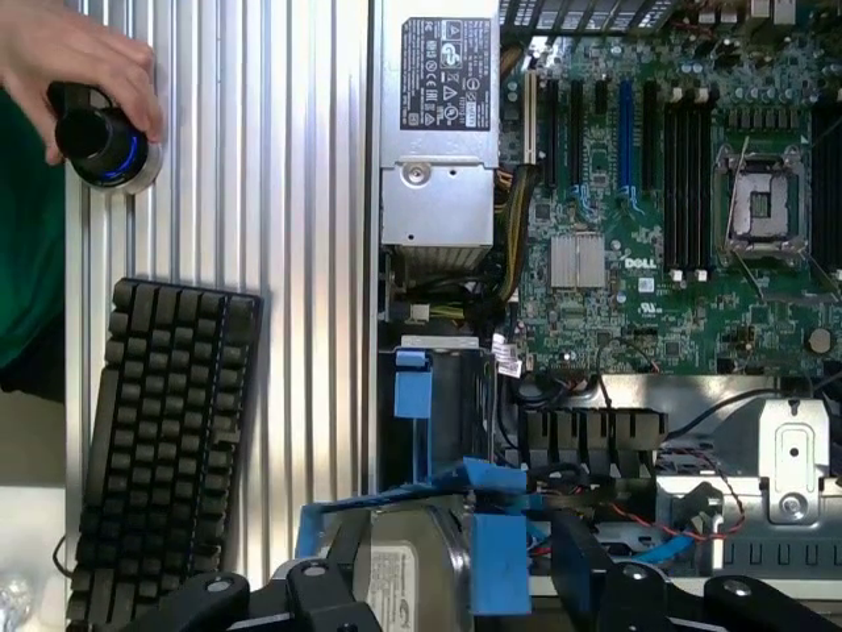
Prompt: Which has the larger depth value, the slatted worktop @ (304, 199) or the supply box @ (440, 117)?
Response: The slatted worktop

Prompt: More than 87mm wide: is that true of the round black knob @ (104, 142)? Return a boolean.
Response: False

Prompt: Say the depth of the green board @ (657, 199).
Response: 42cm

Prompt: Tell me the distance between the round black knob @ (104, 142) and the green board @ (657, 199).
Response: 44cm

